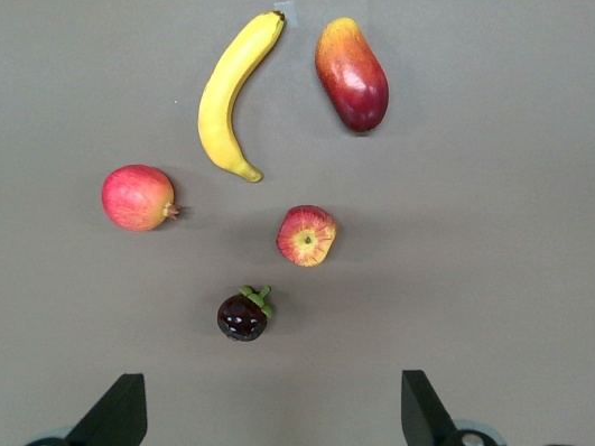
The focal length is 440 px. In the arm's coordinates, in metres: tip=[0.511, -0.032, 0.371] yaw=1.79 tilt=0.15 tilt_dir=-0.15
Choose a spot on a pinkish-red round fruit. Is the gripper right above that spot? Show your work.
Pinkish-red round fruit: at (137, 191)
Where the gripper would land: (311, 198)
Offset right in the image ≈ -0.188 m
Offset up in the image ≈ 0.024 m
Image right, in the arm's axes = (cos(yaw), sin(yaw)) = (cos(1.79), sin(1.79)) = (-0.217, 0.976)
Image up, in the arm's axes = (-sin(yaw), cos(yaw)) = (-0.976, -0.217)
Move = offset right · image right + offset up · image up = -0.188 · (-0.217, 0.976) + 0.024 · (-0.976, -0.217) = (0.017, -0.189) m
Target = tip + move = (0.511, -0.032) + (0.017, -0.189) = (0.528, -0.221) m
Distance to move = √(0.017² + (-0.189)²) = 0.190 m
Lined up (within 0.02 m)? 0.190 ≥ 0.02, so no
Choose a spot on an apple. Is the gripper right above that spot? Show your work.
Apple: at (308, 229)
Where the gripper would land: (311, 198)
Offset right in the image ≈ -0.001 m
Offset up in the image ≈ -0.022 m
Image right, in the arm's axes = (cos(yaw), sin(yaw)) = (cos(1.79), sin(1.79)) = (-0.217, 0.976)
Image up, in the arm's axes = (-sin(yaw), cos(yaw)) = (-0.976, -0.217)
Move = offset right · image right + offset up · image up = -0.001 · (-0.217, 0.976) + (-0.022) · (-0.976, -0.217) = (0.022, 0.004) m
Target = tip + move = (0.511, -0.032) + (0.022, 0.004) = (0.533, -0.028) m
Distance to move = √(0.022² + 0.004²) = 0.022 m
Lined up (within 0.02 m)? 0.022 ≥ 0.02, so no
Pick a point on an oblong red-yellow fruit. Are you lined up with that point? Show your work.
Oblong red-yellow fruit: at (351, 73)
Where the gripper would land: (311, 198)
Offset right in the image ≈ 0.046 m
Offset up in the image ≈ 0.141 m
Image right, in the arm's axes = (cos(yaw), sin(yaw)) = (cos(1.79), sin(1.79)) = (-0.217, 0.976)
Image up, in the arm's axes = (-sin(yaw), cos(yaw)) = (-0.976, -0.217)
Move = offset right · image right + offset up · image up = 0.046 · (-0.217, 0.976) + 0.141 · (-0.976, -0.217) = (-0.148, 0.014) m
Target = tip + move = (0.511, -0.032) + (-0.148, 0.014) = (0.363, -0.018) m
Distance to move = √((-0.148)² + 0.014²) = 0.149 m
Lined up (within 0.02 m)? 0.149 ≥ 0.02, so no
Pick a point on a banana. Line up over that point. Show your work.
Banana: at (253, 42)
Where the gripper would land: (311, 198)
Offset right in the image ≈ -0.057 m
Offset up in the image ≈ 0.179 m
Image right, in the arm's axes = (cos(yaw), sin(yaw)) = (cos(1.79), sin(1.79)) = (-0.217, 0.976)
Image up, in the arm's axes = (-sin(yaw), cos(yaw)) = (-0.976, -0.217)
Move = offset right · image right + offset up · image up = -0.057 · (-0.217, 0.976) + 0.179 · (-0.976, -0.217) = (-0.162, -0.094) m
Target = tip + move = (0.511, -0.032) + (-0.162, -0.094) = (0.349, -0.126) m
Distance to move = √((-0.162)² + (-0.094)²) = 0.187 m
Lined up to begin with (within 0.02 m)? 0.187 ≥ 0.02, so no
